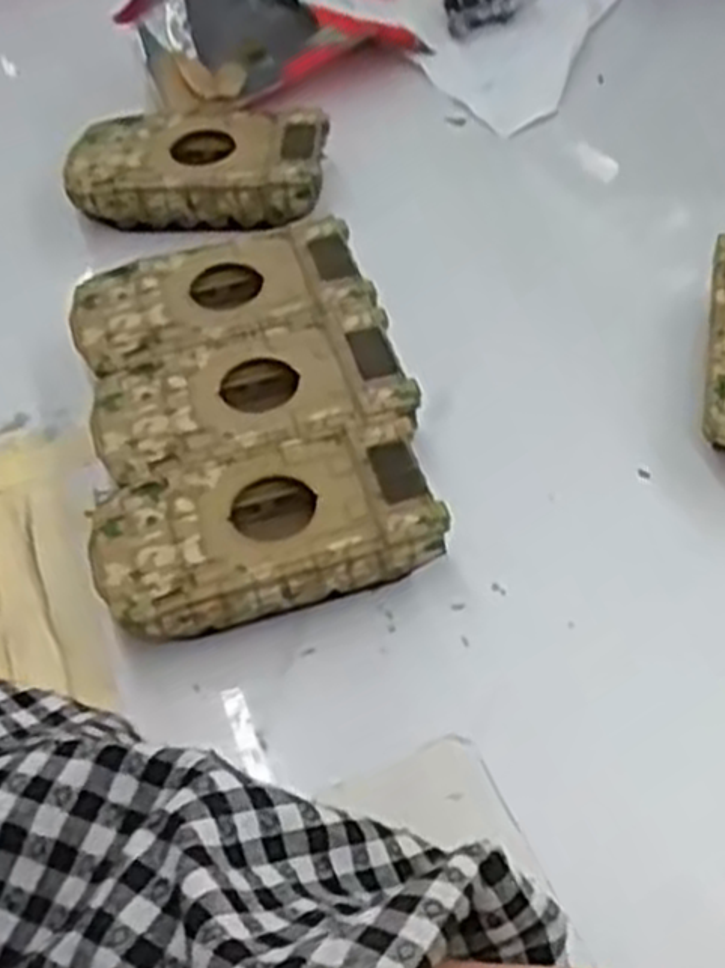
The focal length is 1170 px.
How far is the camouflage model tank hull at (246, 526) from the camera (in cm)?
34.6
